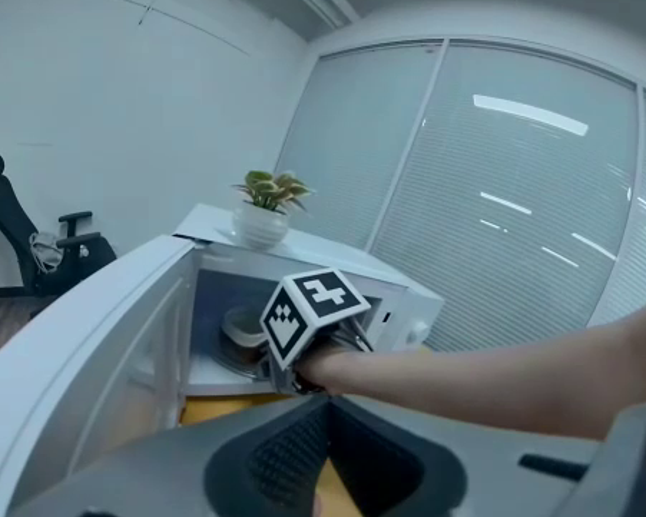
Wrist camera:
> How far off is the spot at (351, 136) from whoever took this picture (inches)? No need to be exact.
Somewhere near 53 in.
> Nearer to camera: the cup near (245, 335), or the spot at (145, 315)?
It looks like the spot at (145, 315) is nearer.
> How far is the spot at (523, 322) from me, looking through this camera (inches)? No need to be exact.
26 in, roughly.
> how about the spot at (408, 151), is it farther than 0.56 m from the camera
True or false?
True.
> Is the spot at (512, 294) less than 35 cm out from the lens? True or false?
False.
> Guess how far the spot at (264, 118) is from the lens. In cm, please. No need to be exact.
Close to 166 cm.
